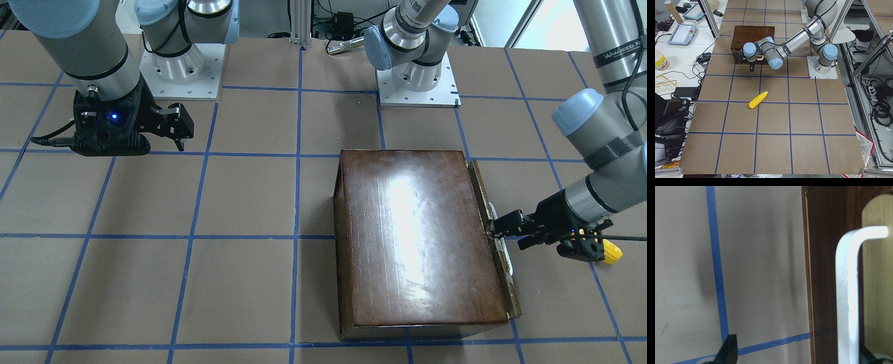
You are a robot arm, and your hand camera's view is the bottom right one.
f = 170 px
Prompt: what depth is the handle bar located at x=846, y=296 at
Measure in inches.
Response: 4.7 inches

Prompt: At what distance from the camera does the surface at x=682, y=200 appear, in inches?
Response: 8.2 inches

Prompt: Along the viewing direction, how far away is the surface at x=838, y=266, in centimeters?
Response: 12.5 centimeters

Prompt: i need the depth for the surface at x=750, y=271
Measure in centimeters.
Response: 24.2 centimeters

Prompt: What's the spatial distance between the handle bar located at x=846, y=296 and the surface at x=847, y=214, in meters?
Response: 0.101 meters

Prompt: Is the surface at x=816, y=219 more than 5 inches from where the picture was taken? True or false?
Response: true

